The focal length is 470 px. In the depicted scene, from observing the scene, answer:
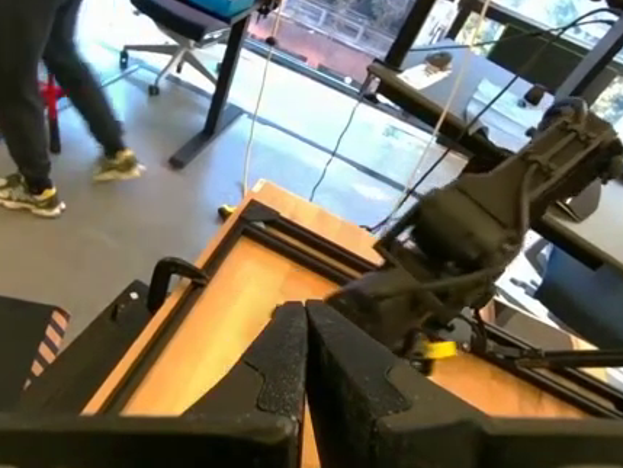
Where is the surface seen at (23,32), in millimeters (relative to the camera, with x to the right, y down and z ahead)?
(-819, -575, 1246)

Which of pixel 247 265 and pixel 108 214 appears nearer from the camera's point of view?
pixel 247 265

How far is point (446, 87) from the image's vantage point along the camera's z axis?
4.226ft

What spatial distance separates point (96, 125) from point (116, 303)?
114.7 cm

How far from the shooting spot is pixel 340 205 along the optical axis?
8.456 feet

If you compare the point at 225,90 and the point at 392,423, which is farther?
the point at 225,90

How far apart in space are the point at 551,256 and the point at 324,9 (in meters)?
2.273

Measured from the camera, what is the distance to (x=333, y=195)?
2.625 metres

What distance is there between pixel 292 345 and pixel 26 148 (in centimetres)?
179.0

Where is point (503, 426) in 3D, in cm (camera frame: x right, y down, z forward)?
(1.4, 1.4, 3.7)

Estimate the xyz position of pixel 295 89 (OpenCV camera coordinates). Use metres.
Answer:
(-0.124, -1.036, 3.382)

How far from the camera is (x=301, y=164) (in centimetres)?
272.4

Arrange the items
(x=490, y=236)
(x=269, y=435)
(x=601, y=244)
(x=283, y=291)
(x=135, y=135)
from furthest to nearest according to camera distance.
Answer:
(x=135, y=135), (x=601, y=244), (x=283, y=291), (x=490, y=236), (x=269, y=435)

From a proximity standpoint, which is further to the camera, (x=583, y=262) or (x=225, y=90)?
(x=225, y=90)

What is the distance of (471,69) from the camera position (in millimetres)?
1415

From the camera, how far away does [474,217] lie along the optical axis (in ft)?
1.280

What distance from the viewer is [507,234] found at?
0.388 m

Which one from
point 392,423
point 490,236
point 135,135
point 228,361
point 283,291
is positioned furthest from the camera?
point 135,135

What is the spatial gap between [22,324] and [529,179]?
147.5 cm

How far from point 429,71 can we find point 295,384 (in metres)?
1.387

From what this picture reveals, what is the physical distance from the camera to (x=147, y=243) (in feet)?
6.140

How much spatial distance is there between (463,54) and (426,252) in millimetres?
1261

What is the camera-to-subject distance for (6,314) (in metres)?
1.368
